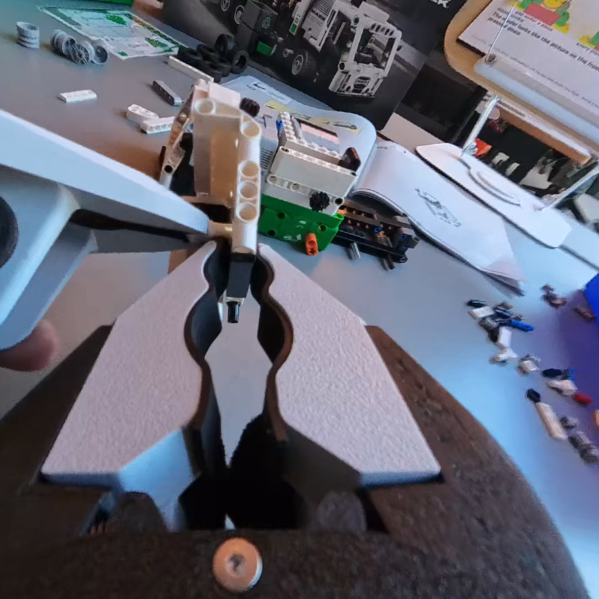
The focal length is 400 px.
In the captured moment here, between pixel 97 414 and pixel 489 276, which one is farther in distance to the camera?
pixel 489 276

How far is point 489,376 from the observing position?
292 mm

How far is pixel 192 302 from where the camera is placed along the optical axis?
0.099 meters

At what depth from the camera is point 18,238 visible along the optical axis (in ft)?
0.307

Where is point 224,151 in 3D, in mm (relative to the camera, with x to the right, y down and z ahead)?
(-27, -52, 135)

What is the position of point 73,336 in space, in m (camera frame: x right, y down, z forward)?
(-0.101, 0.017, 0.166)

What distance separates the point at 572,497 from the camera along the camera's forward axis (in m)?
0.248

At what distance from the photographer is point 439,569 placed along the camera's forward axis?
0.053m

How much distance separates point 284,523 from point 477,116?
5.081 ft

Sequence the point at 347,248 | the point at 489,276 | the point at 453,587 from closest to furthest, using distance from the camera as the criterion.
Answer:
the point at 453,587, the point at 347,248, the point at 489,276

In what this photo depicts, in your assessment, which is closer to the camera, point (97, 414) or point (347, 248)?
point (97, 414)

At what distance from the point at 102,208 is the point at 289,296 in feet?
0.194

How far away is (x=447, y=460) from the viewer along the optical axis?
71 mm

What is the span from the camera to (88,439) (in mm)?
65

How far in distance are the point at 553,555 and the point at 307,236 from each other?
243 mm

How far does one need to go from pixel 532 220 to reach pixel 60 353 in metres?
0.600

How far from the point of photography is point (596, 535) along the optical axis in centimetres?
23.6
